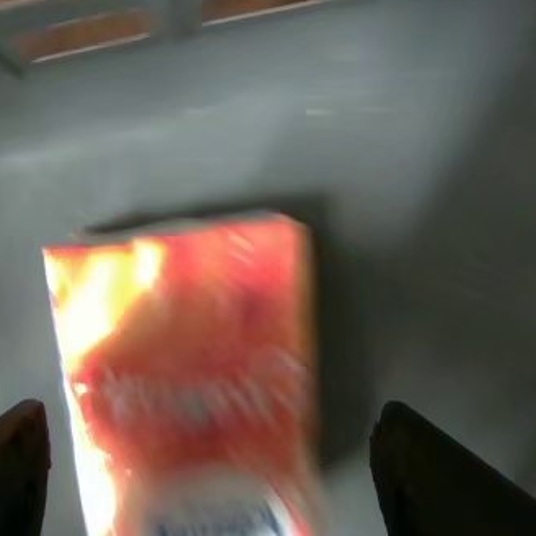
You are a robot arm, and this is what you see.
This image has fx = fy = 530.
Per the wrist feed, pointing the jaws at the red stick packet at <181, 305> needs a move up.
